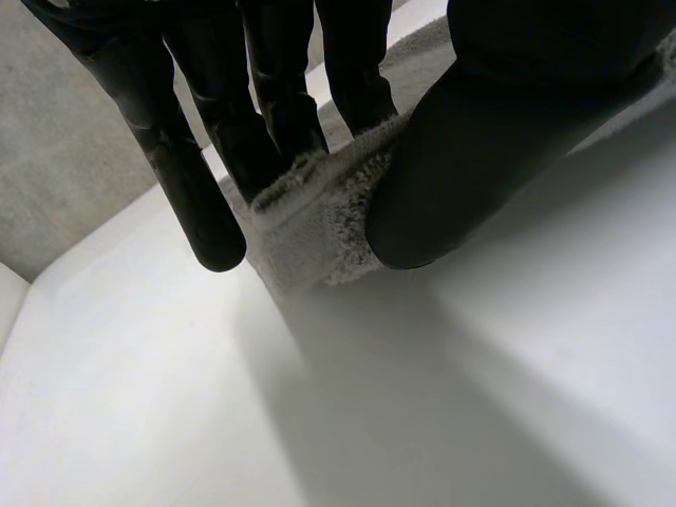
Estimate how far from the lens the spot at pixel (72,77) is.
0.559 m
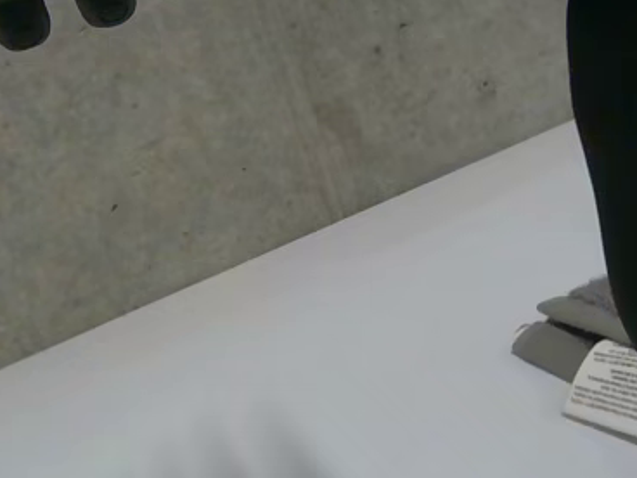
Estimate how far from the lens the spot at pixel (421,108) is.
0.739 m
